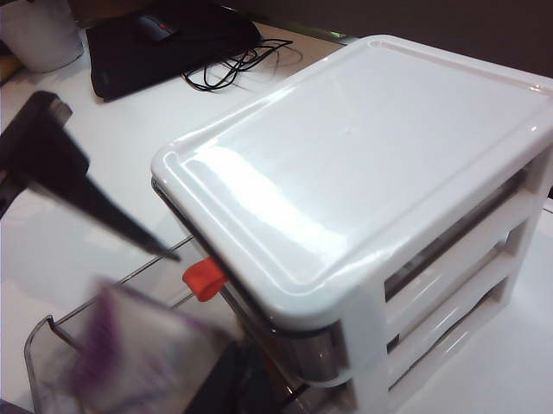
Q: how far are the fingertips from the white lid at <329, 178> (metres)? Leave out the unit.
0.089
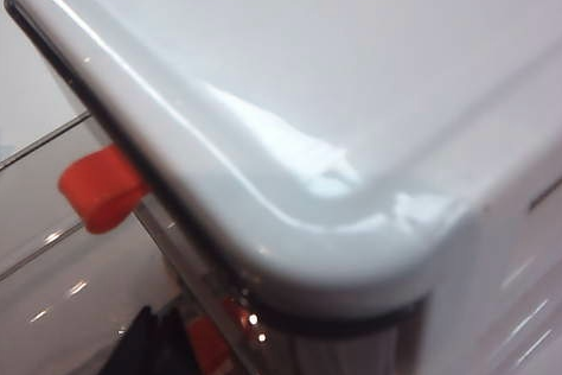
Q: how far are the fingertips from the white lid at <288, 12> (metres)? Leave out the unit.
0.062
